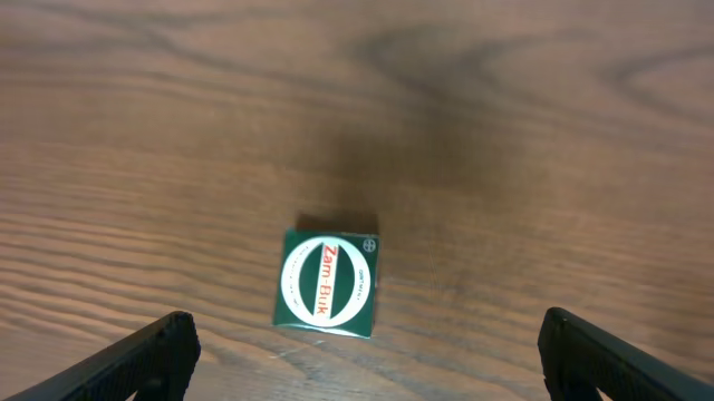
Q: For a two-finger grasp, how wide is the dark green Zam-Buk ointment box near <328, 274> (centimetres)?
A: ~6.0 centimetres
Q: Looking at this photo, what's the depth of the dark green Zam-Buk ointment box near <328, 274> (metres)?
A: ~0.228 metres
